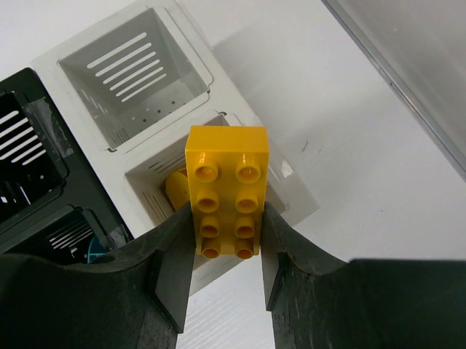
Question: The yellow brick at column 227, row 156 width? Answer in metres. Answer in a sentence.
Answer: To fit around the yellow brick at column 227, row 156, the fingers should spread 0.031 m.

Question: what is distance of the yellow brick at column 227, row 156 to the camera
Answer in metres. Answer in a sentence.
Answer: From where the picture was taken, the yellow brick at column 227, row 156 is about 0.109 m away.

